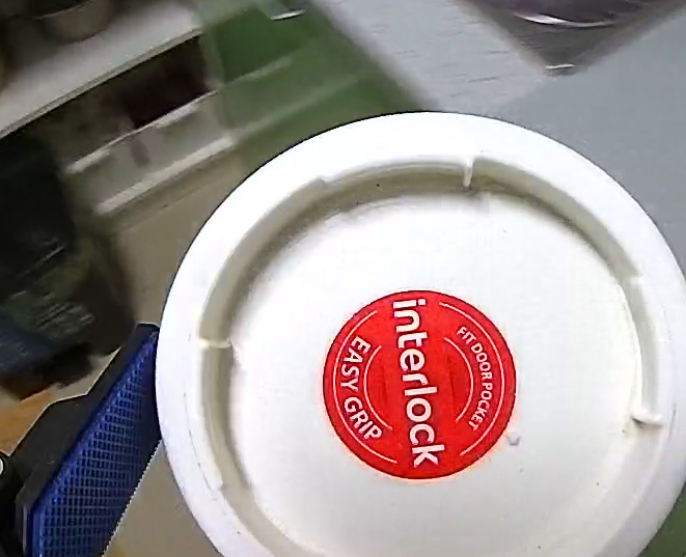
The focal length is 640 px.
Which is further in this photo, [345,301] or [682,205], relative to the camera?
[682,205]

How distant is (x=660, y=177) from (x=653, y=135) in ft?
0.124

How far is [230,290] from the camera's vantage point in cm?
10.4

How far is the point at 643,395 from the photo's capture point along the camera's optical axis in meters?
0.094

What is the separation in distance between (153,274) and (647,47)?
46.12 inches

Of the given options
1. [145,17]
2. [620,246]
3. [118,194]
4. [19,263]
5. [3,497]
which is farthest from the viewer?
[118,194]

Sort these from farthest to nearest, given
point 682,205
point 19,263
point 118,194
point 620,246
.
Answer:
point 118,194
point 19,263
point 682,205
point 620,246

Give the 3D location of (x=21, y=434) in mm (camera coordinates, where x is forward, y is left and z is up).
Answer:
(1225, 693, -358)

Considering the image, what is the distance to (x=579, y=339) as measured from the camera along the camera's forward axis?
98mm

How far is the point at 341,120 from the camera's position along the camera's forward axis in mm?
654

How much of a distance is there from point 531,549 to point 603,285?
0.045m

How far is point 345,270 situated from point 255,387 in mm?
25

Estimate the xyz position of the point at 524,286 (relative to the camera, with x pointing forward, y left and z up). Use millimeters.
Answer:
(101, -29, -2)

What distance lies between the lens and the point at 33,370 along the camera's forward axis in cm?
120.7

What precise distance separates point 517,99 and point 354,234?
1.191 ft

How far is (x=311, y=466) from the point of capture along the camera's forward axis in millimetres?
101

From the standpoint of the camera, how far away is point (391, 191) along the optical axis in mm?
105

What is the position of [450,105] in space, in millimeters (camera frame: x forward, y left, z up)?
(431, -75, 121)

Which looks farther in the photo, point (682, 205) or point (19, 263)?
point (19, 263)

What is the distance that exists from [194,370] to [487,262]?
1.99 inches

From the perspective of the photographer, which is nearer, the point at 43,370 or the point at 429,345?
the point at 429,345

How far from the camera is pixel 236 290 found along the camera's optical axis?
10.6 cm

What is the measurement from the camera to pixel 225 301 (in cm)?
10.4
